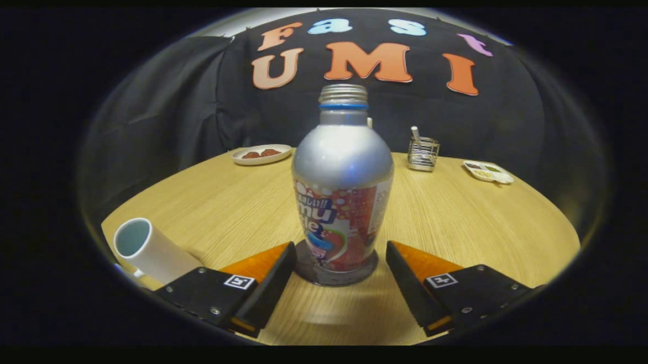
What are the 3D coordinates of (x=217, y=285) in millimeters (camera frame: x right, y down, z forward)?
(-57, 62, 63)

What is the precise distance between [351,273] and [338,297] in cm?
3.3

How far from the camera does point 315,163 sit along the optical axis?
104mm

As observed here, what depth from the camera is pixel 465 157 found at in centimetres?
66.1

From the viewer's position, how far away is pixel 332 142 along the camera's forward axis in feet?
0.341

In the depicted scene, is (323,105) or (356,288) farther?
(356,288)

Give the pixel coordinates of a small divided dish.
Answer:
(487, 172)

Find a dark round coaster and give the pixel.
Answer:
[309, 270]

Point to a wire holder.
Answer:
[423, 153]

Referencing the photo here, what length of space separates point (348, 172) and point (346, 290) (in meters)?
0.139

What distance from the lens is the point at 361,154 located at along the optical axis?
0.101 m

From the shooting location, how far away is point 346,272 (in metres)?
0.153

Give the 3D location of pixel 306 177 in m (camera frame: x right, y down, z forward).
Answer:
(-0.011, -0.003, 0.109)

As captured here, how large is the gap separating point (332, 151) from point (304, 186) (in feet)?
0.104

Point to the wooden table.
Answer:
(475, 226)

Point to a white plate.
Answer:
(261, 154)

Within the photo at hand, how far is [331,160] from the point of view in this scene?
10.1 centimetres

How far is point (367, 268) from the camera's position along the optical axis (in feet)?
0.515

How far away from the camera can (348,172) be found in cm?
10.0

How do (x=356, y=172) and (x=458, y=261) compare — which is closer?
(x=356, y=172)

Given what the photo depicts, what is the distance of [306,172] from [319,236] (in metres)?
0.057

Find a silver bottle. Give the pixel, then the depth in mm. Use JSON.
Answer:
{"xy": [342, 182], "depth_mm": 101}
